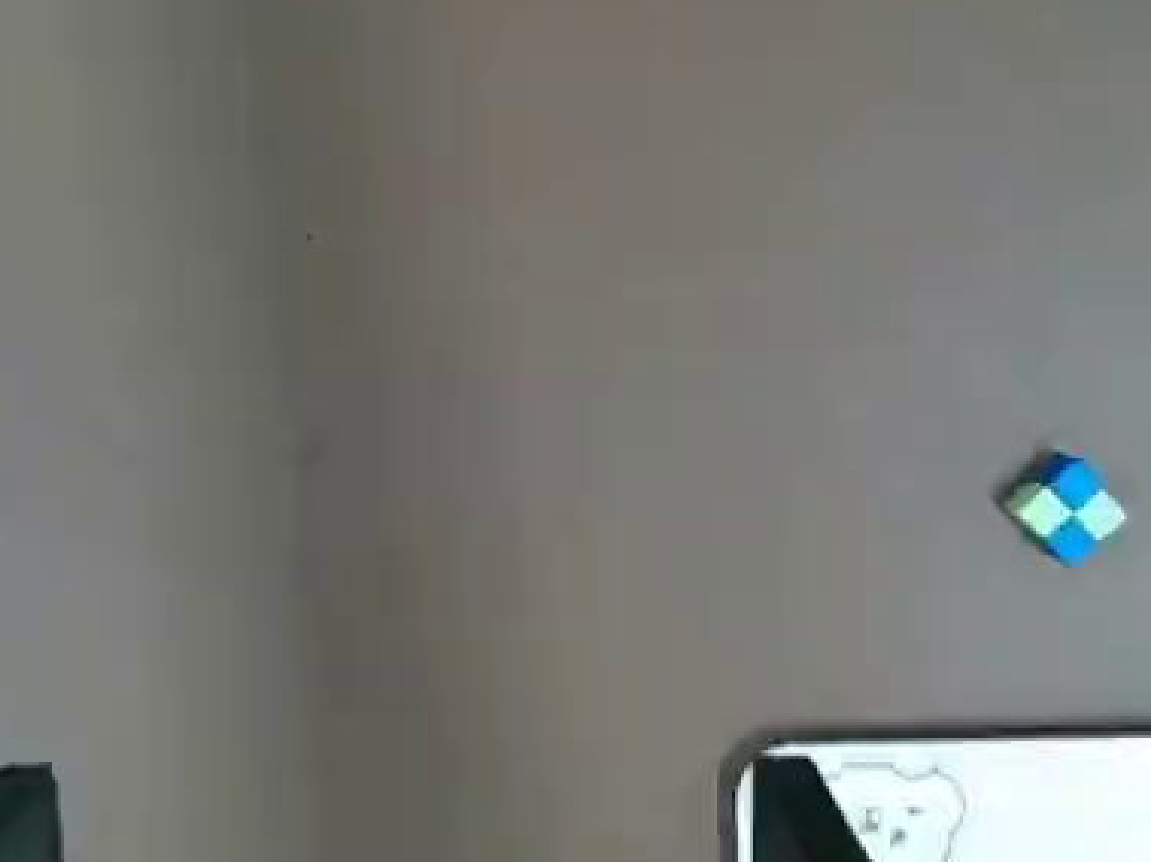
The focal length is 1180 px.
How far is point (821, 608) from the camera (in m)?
0.630
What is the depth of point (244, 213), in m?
0.637
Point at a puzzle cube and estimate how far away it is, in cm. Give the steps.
Pixel: (1061, 502)
Endpoints: (1034, 538), (1098, 474)
Span in pixels = √((1098 - 1034)² + (538 - 474)²) = 91 px
Physical span ≈ 4.6 cm
Depth = focal length × physical span / span in pixels = 1180 × 4.6 / 91 = 59.6 cm
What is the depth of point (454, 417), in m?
0.636
